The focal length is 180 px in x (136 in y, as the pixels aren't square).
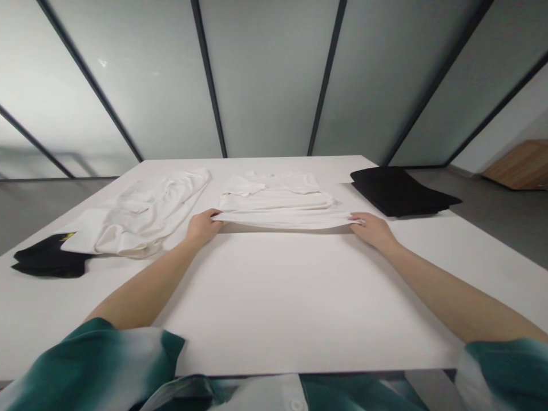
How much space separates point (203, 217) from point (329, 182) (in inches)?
20.50

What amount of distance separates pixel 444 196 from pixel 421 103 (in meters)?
2.104

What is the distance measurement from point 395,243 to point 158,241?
1.789 feet

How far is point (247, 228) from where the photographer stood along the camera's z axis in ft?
1.459

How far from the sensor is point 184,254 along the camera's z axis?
356 millimetres

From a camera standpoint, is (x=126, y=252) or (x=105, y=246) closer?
(x=126, y=252)

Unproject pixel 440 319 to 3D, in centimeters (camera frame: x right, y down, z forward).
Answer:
(26.6, 24.3, 30.8)

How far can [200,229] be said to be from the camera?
40.1 cm

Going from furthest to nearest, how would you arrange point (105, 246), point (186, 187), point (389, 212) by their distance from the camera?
point (186, 187) → point (389, 212) → point (105, 246)

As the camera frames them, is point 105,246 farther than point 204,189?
No

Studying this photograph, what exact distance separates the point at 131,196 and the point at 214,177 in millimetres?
312

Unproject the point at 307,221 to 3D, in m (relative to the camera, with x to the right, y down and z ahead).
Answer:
(0.086, 0.057, 0.479)

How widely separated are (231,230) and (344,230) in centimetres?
28.0

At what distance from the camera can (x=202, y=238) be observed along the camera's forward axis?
0.399m

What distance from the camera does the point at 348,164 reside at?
0.895 m

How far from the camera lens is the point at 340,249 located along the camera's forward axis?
0.406 m

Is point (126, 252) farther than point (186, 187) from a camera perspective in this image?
No

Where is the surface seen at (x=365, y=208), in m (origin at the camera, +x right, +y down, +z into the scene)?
(0.285, 0.014, 0.587)

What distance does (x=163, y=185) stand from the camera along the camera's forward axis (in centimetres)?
65.2

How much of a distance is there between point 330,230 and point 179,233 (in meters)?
0.395

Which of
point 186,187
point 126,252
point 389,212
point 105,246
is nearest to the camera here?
point 126,252

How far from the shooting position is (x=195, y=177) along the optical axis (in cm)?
72.2

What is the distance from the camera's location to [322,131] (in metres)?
2.019
